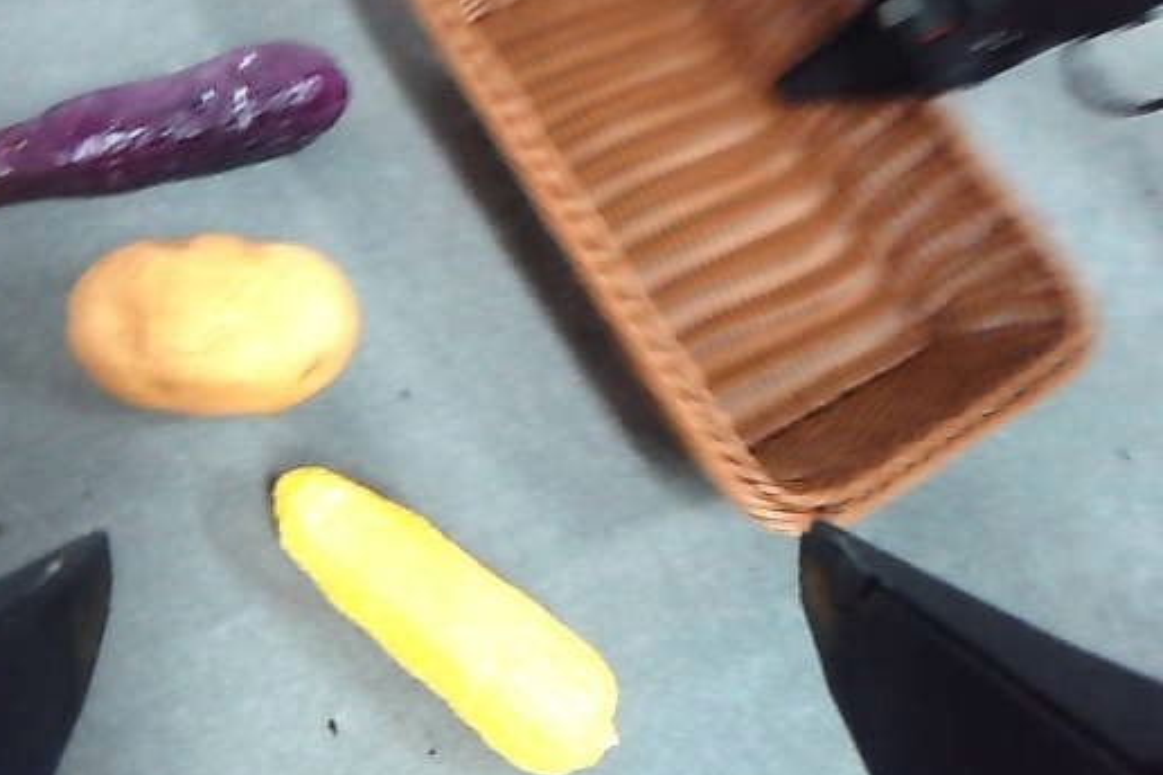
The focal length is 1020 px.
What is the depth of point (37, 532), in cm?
33.4
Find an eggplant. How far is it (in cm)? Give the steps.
Location: (161, 120)
Opposite edges: (105, 89), (135, 191)
Size in pixels = √((135 − 105)² + (191 − 89)²) = 106 px
Real size ≈ 3.8 cm
Distance = focal length × real size ÷ size in pixels = 1020 × 3.8 ÷ 106 = 36.6 cm
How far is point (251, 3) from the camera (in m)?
0.458
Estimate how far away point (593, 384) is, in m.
0.419
